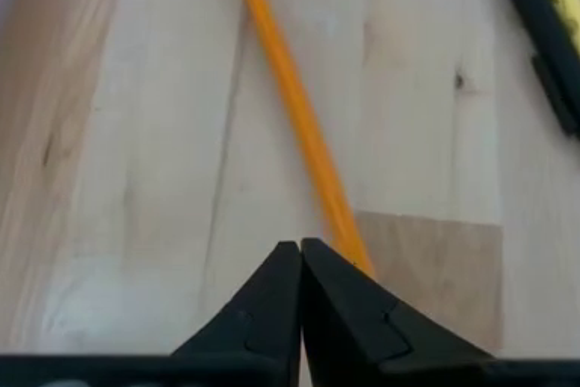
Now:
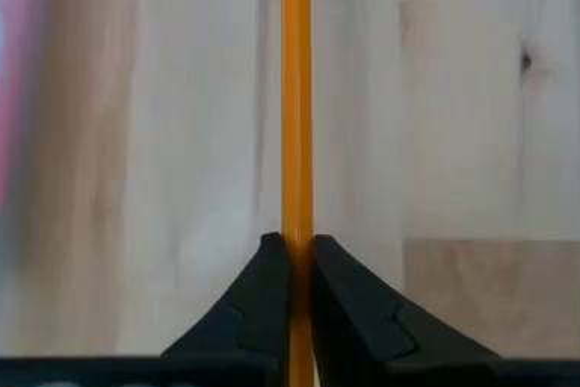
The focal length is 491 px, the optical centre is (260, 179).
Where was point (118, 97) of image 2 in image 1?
[92, 46]
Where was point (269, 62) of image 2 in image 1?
[249, 43]
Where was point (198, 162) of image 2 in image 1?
[168, 118]
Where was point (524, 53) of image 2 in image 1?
[458, 75]
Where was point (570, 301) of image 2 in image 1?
[487, 274]
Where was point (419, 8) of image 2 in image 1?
[381, 26]
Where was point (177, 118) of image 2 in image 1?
[152, 76]
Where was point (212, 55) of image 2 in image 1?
[195, 27]
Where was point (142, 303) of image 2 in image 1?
[85, 249]
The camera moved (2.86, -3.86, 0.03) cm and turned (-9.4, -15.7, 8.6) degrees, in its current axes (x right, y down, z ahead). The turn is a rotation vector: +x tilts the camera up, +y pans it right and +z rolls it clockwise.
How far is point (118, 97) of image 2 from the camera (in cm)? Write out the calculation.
Match in image 1: (92, 46)
Lens distortion: small
Corrected for the turn = (92, 46) rotated by (9.4, 15.7, -8.6) degrees = (204, -17)
Parallax in y = -17 - 97 = -114 px
Pixels from centre = -17 - 179 = -196 px
Depth = (focal length * move down - pixels from centre * move ahead) / parallax = (491 * (-3.86) - (-196) * 0.03) / (-114) = (-1895.26 - (-5.88)) / (-114) = -1889.38 / (-114) = 16.6 cm
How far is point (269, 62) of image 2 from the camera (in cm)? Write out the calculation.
Match in image 1: (249, 43)
Lens distortion: small
Corrected for the turn = (249, 43) rotated by (9.4, 15.7, -8.6) degrees = (361, -61)
Parallax in y = -61 - 62 = -123 px
Pixels from centre = -61 - 179 = -240 px
Depth = (focal length * move down - pixels from centre * move ahead) / parallax = (491 * (-3.86) - (-240) * 0.03) / (-123) = (-1895.26 - (-7.2)) / (-123) = -1888.06 / (-123) = 15.4 cm
